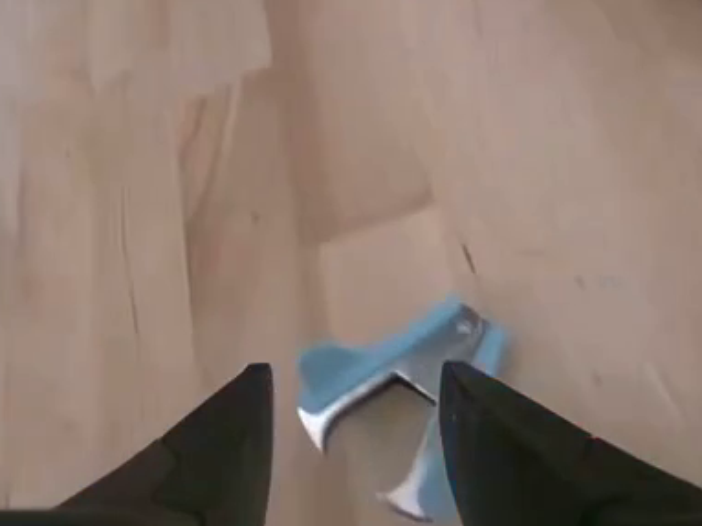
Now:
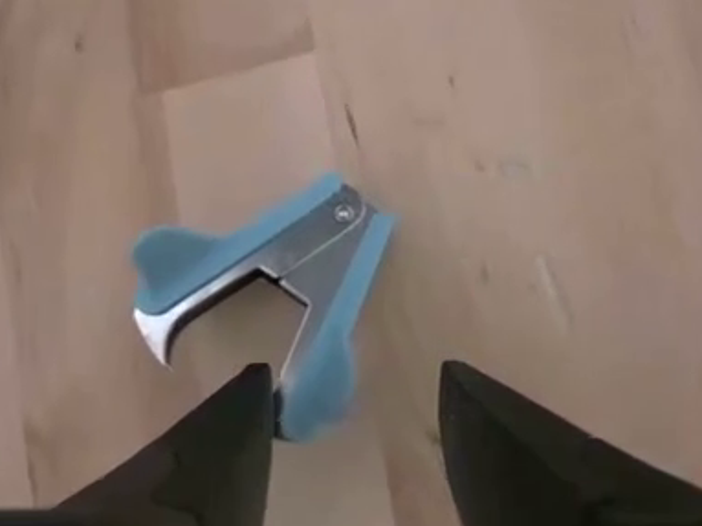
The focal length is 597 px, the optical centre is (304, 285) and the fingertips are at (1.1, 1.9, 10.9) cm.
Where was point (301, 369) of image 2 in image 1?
[431, 457]
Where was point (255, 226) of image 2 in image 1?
[392, 341]
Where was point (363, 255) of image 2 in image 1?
[481, 360]
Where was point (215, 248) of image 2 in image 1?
[361, 359]
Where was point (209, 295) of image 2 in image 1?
[357, 396]
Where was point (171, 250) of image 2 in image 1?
[326, 362]
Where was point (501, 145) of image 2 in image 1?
[599, 268]
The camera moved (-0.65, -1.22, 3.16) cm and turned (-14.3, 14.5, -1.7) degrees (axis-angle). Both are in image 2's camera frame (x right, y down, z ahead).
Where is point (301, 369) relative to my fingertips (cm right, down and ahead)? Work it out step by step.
In image 1: (431, 457)
Lens distortion: small
Corrected for the turn = (431, 457) rotated by (14.3, -14.5, 1.7) degrees = (273, 302)
Disparity in y = 302 - 369 = -67 px
Pixels from centre = 302 - 285 = 17 px
Depth = (focal length * move down - pixels from centre * move ahead) / disparity = (597 * (-1.22) - 17 * 3.16) / (-67) = (-728.34 - 53.72) / (-67) = -782.06 / (-67) = 11.7 cm
Right of the camera = (x - centre x) * depth / focal length = (301 - 304) * 11.7 / 597 = -0.1 cm
Down from the camera = (y - centre y) * depth / focal length = (369 - 285) * 11.7 / 597 = 1.6 cm
Offset = (right, down, depth) - fingertips = (-0.1, 1.6, 11.7) - (1.1, 1.9, 10.9) = (-1.2, -0.3, 0.8) cm
Between the fingers? maybe
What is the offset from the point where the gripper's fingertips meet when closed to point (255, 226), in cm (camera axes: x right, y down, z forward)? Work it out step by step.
In image 1: (392, 341)
Lens distortion: small
Corrected for the turn = (392, 341) rotated by (14.3, -14.5, 1.7) degrees = (240, 191)
Disparity in y = 191 - 226 = -35 px
Pixels from centre = 191 - 285 = -94 px
Depth = (focal length * move down - pixels from centre * move ahead) / disparity = (597 * (-1.22) - (-94) * 3.16) / (-35) = (-728.34 - (-297.04)) / (-35) = -431.3 / (-35) = 12.3 cm
Right of the camera = (x - centre x) * depth / focal length = (255 - 304) * 12.3 / 597 = -1.0 cm
Down from the camera = (y - centre y) * depth / focal length = (226 - 285) * 12.3 / 597 = -1.2 cm
Offset = (right, down, depth) - fingertips = (-1.0, -1.2, 12.3) - (1.1, 1.9, 10.9) = (-2.1, -3.1, 1.4) cm
Between the fingers? no
